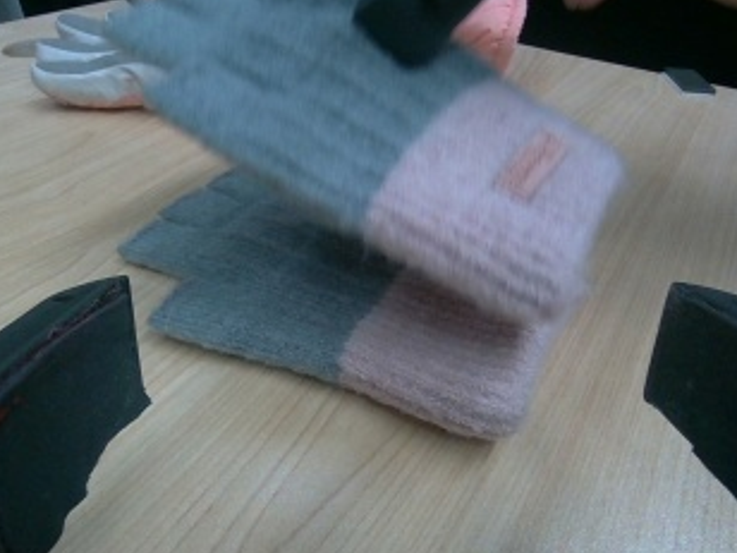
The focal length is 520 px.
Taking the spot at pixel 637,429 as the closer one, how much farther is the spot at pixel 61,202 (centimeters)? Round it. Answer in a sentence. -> Along the optical axis, the spot at pixel 61,202 is offset behind the spot at pixel 637,429 by 7 cm.
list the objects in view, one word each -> gloves, table, gripper
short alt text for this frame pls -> Two-tone knit gloves on a wooden table
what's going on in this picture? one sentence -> A blue-grey knit glove with a pink cuff is held above a matching one on a light wood table, with dark gripper jaws at the sides and a white glove-like item in the back.
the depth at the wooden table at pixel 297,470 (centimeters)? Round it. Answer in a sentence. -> The picture puts the wooden table at pixel 297,470 at a depth of 14 cm.
